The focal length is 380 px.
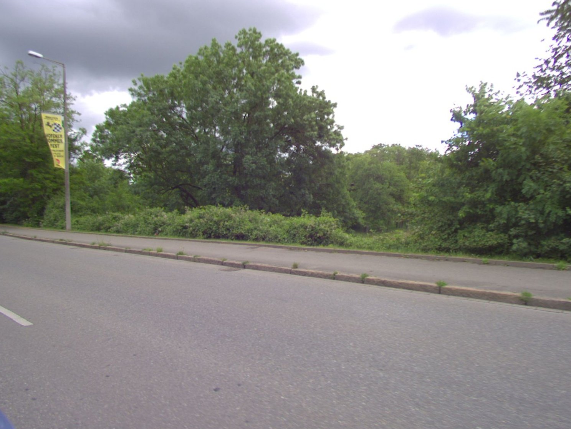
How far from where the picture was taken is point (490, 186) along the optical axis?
9.04m

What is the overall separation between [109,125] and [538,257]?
3434 cm

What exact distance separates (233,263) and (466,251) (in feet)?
18.8

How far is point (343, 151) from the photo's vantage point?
2608cm

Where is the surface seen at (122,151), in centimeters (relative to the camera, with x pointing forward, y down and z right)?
(2776, -447, -1190)

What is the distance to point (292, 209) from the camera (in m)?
34.5

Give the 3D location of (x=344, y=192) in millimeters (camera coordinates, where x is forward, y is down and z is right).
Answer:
(32991, -1827, 5068)

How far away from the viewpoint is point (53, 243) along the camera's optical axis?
18876 mm

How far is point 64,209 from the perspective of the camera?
105 feet

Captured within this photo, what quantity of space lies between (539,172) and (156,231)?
16260mm

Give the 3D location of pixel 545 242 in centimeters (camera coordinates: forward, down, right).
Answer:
(862, 62, 582)

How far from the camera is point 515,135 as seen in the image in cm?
973

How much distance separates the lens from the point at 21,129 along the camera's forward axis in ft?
112

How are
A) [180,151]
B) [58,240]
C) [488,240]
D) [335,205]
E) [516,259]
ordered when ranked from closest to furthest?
[516,259] < [488,240] < [58,240] < [180,151] < [335,205]

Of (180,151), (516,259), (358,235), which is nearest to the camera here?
(516,259)

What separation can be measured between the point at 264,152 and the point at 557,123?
2435cm

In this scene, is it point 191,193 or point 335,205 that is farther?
point 191,193

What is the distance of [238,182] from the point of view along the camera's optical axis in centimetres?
2609

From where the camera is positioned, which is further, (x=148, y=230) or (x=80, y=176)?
(x=80, y=176)

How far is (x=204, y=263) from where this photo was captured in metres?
10.3

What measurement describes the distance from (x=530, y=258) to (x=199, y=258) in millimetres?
7988

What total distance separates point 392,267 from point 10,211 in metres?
42.6

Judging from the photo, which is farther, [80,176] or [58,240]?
[80,176]
